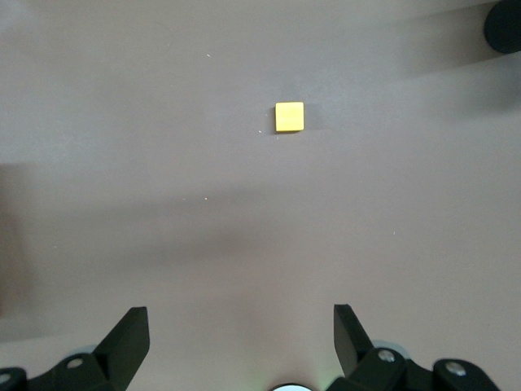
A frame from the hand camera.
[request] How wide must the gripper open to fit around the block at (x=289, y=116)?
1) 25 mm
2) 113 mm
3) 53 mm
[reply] 3)
